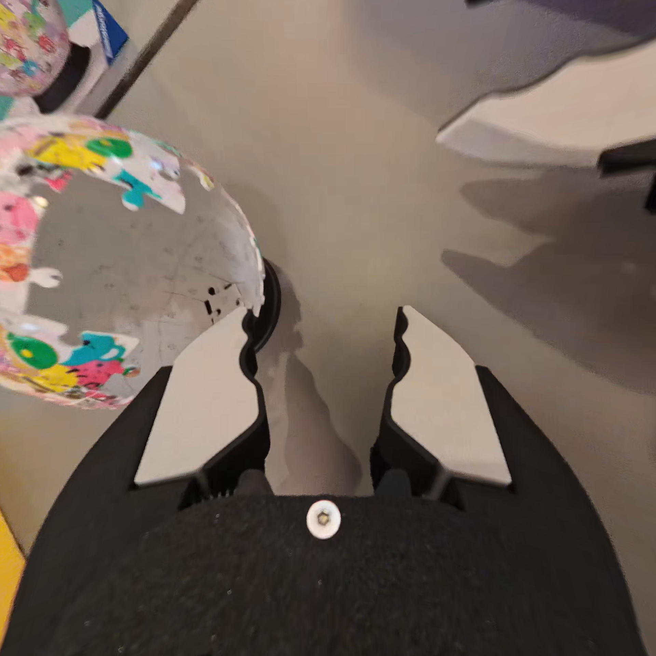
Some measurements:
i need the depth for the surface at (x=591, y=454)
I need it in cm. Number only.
13
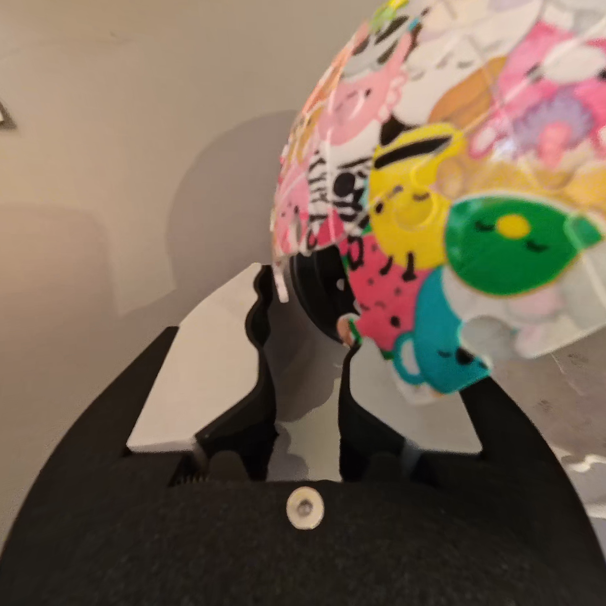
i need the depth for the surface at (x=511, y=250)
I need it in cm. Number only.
4
